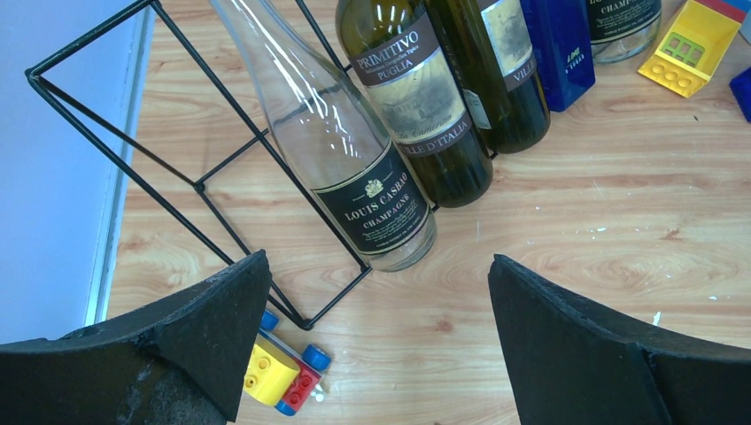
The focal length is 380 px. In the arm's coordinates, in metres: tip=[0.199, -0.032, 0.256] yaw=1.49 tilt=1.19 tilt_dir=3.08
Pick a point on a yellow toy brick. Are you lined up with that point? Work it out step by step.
Yellow toy brick: at (272, 372)
Spot straight below the gripper: (386, 304)
Error right in the picture ≈ -0.088 m
Error up in the picture ≈ -0.058 m
Picture right, in the arm's axes = (cos(yaw), sin(yaw)) = (cos(1.49), sin(1.49)) = (0.081, 0.997)
Picture up, in the arm's axes = (-sin(yaw), cos(yaw)) = (-0.997, 0.081)
Move = error right × picture right + error up × picture up = -0.088 × (0.081, 0.997) + (-0.058) × (-0.997, 0.081) = (0.051, -0.092) m
New position = tip + move = (0.199, -0.032) + (0.051, -0.092) = (0.250, -0.124) m
Distance to move = √(0.051² + (-0.092)²) = 0.105 m
Lined up (within 0.02 m)? 0.105 ≥ 0.02, so no
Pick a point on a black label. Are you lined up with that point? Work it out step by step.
Black label: at (376, 204)
Spot straight below the gripper: (386, 304)
Error right in the picture ≈ -0.007 m
Error up in the picture ≈ 0.070 m
Picture right, in the arm's axes = (cos(yaw), sin(yaw)) = (cos(1.49), sin(1.49)) = (0.081, 0.997)
Picture up, in the arm's axes = (-sin(yaw), cos(yaw)) = (-0.997, 0.081)
Move = error right × picture right + error up × picture up = -0.007 × (0.081, 0.997) + 0.070 × (-0.997, 0.081) = (-0.070, -0.001) m
New position = tip + move = (0.199, -0.032) + (-0.070, -0.001) = (0.129, -0.033) m
Distance to move = √((-0.070)² + (-0.001)²) = 0.070 m
Lined up (within 0.02 m)? 0.070 ≥ 0.02, so no
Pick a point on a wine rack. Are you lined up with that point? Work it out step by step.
Wine rack: at (50, 92)
Spot straight below the gripper: (386, 304)
Error right in the picture ≈ -0.207 m
Error up in the picture ≈ 0.113 m
Picture right, in the arm's axes = (cos(yaw), sin(yaw)) = (cos(1.49), sin(1.49)) = (0.081, 0.997)
Picture up, in the arm's axes = (-sin(yaw), cos(yaw)) = (-0.997, 0.081)
Move = error right × picture right + error up × picture up = -0.207 × (0.081, 0.997) + 0.113 × (-0.997, 0.081) = (-0.129, -0.197) m
New position = tip + move = (0.199, -0.032) + (-0.129, -0.197) = (0.070, -0.229) m
Distance to move = √((-0.129)² + (-0.197)²) = 0.235 m
Lined up (within 0.02 m)? 0.235 ≥ 0.02, so no
